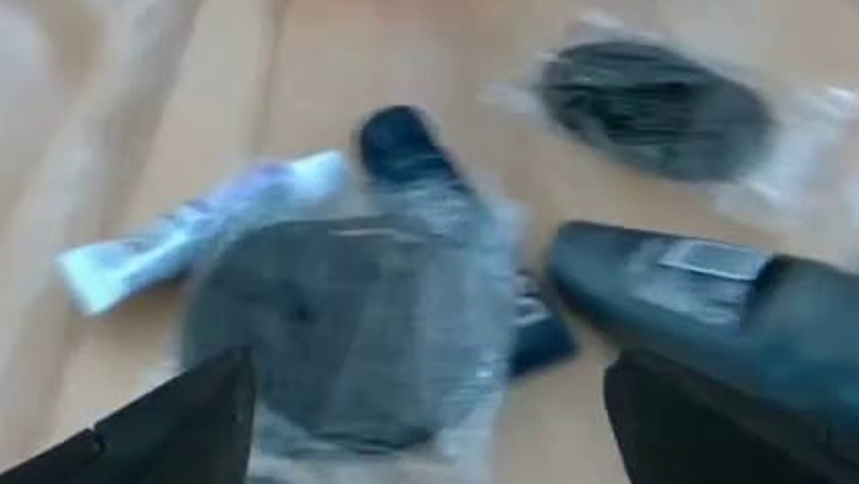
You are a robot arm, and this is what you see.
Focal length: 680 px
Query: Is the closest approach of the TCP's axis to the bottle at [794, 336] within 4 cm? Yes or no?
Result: no
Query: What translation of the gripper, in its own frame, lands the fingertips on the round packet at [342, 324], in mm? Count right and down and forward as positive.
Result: -17, 30, 81
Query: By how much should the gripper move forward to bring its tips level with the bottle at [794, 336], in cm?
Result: 4.8
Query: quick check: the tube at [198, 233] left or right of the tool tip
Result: left
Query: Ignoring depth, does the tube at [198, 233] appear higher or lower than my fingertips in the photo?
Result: higher
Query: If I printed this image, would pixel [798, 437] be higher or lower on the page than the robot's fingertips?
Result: lower
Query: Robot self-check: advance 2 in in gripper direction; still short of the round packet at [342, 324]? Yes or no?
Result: yes
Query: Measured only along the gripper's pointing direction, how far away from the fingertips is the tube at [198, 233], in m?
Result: 0.112
